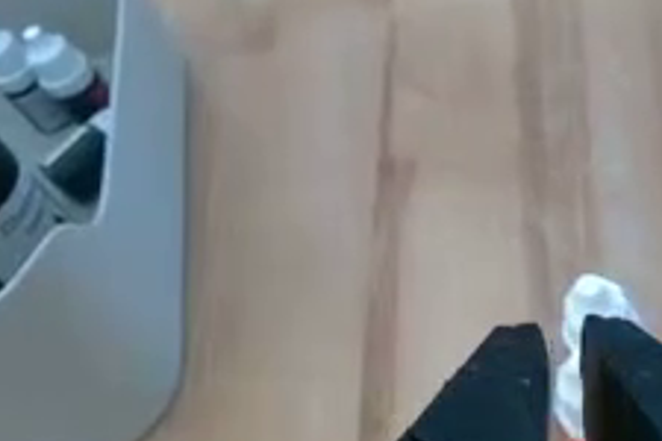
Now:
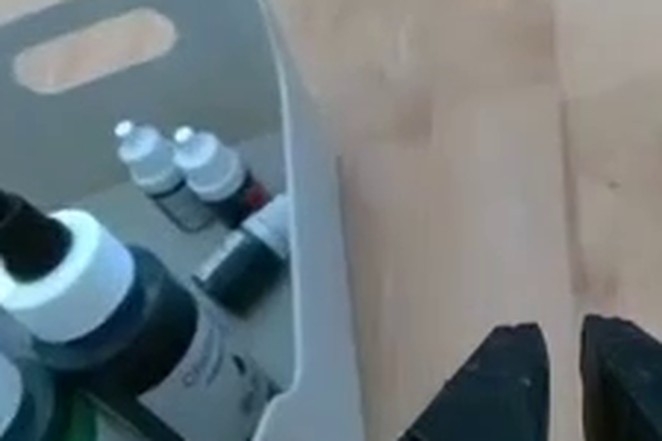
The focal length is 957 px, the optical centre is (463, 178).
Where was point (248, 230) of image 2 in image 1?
[92, 124]
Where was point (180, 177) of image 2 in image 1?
[33, 76]
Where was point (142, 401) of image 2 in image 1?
out of view
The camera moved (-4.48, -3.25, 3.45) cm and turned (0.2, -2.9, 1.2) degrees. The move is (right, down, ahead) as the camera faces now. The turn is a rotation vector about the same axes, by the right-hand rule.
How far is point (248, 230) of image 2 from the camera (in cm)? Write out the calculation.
Same point in image 1: (92, 124)
Lens distortion: small
Without the rotation = (92, 124) rotated by (-0.2, 2.9, -1.2) degrees = (146, 135)
Shift in x = 146 − 248 = -102 px
Pixels from centre = 146 − 463 = -317 px
Depth = (focal length × move right − pixels from centre × move ahead) / shift = (957 × (-4.48) − (-317) × 3.45) / (-102) = (-4287.36 − (-1093.65)) / (-102) = -3193.71 / (-102) = 31.3 cm
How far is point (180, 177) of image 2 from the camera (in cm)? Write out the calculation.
Same point in image 1: (33, 76)
Lens distortion: small
Without the rotation = (33, 76) rotated by (-0.2, 2.9, -1.2) degrees = (88, 90)
Shift in x = 88 − 180 = -92 px
Pixels from centre = 88 − 463 = -375 px
Depth = (focal length × move right − pixels from centre × move ahead) / shift = (957 × (-4.48) − (-375) × 3.45) / (-92) = (-4287.36 − (-1293.75)) / (-92) = -2993.61 / (-92) = 32.5 cm
